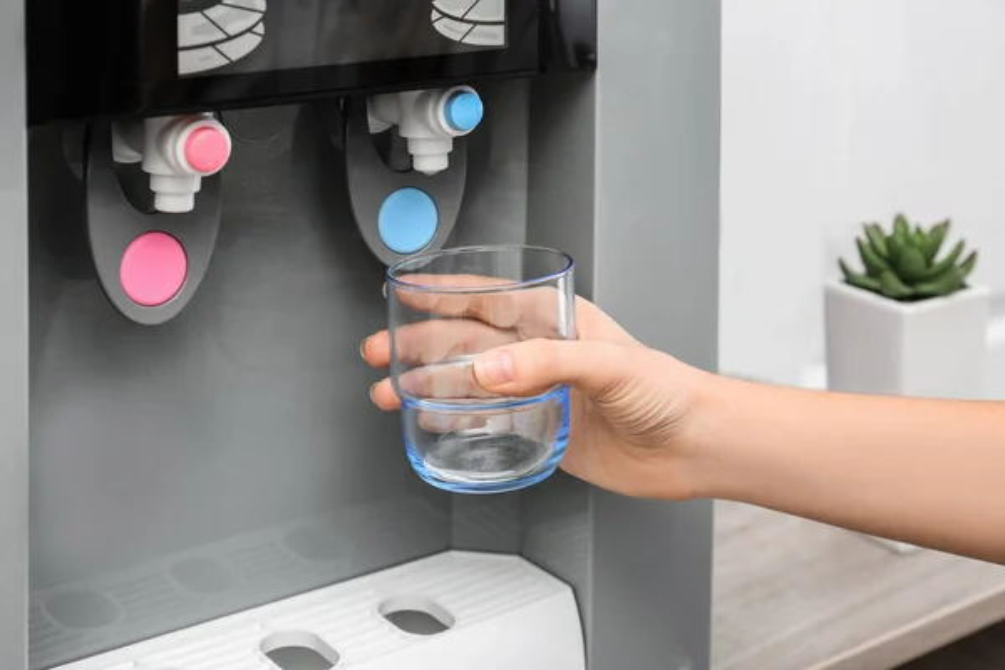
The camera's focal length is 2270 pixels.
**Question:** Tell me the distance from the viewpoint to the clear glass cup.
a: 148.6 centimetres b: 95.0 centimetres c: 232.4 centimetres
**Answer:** b

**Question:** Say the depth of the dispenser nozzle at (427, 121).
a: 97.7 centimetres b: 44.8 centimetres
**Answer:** a

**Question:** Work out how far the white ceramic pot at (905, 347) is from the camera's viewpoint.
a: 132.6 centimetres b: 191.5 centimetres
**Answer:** a

